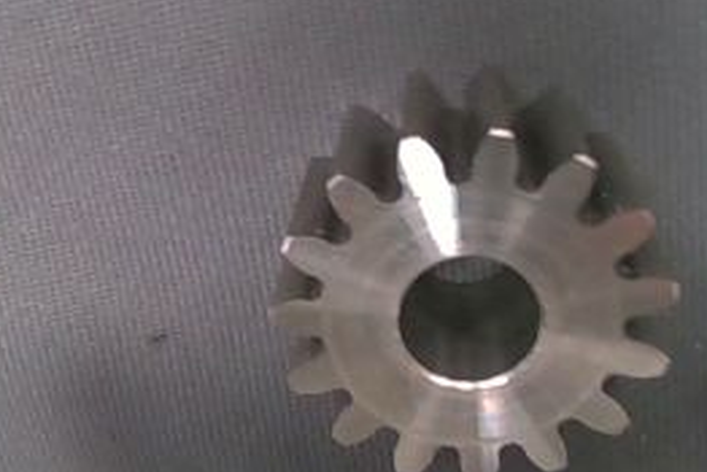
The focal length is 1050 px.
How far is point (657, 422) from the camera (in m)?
0.14
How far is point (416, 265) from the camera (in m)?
0.11
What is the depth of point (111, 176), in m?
0.13
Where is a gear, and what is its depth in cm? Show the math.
Location: (462, 292)
Edge pixels: (340, 146), (569, 419)
Size in pixels = sqrt((569 - 340)**2 + (419 - 146)**2) = 356 px
Actual size ~ 4.1 cm
Distance = focal length * actual size / size in pixels = 1050 * 4.1 / 356 = 12.1 cm
